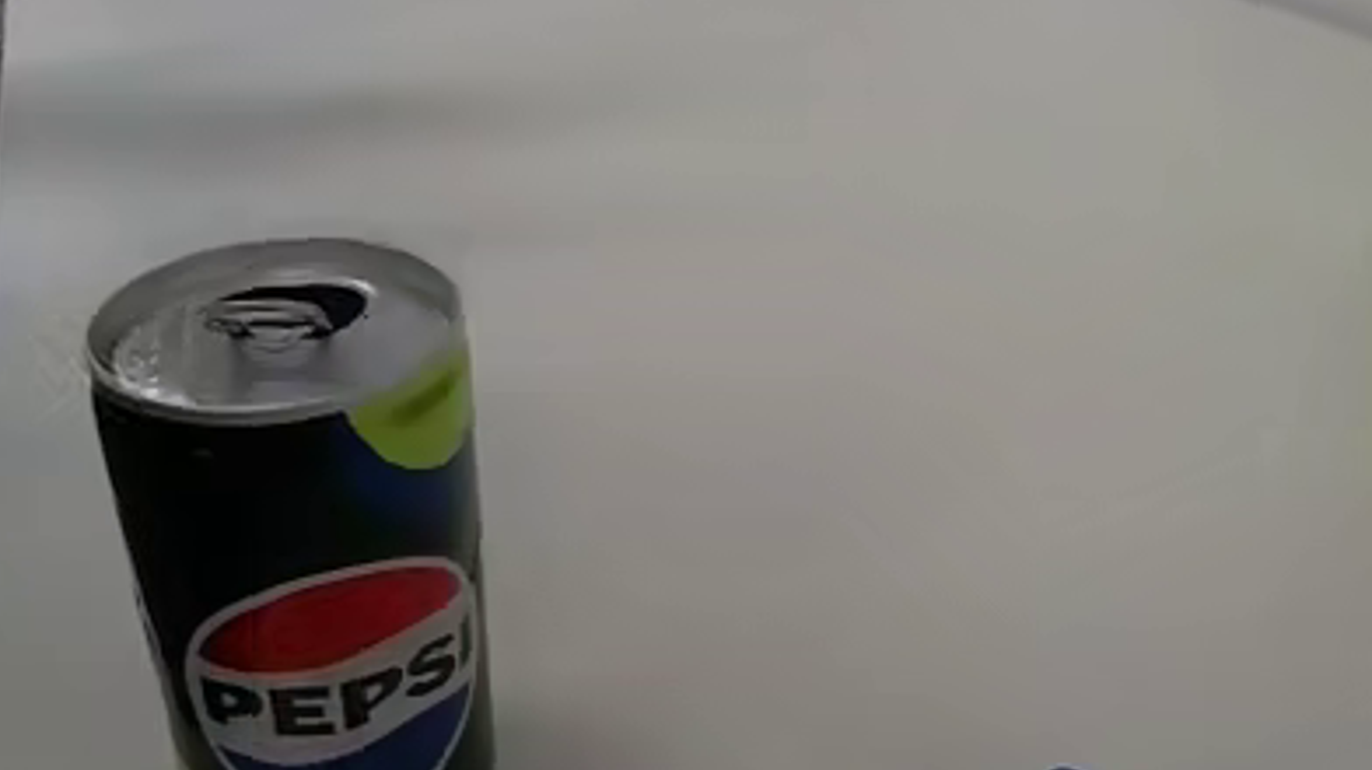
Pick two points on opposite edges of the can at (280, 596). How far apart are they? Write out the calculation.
True size ≈ 4.7 cm
Opposite edges: (145, 616), (478, 569)
Size in the image = sqrt((478 - 145)^2 + (616 - 569)^2) = 336 px
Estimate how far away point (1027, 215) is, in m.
0.462
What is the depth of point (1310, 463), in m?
0.331
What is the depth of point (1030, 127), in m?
0.535
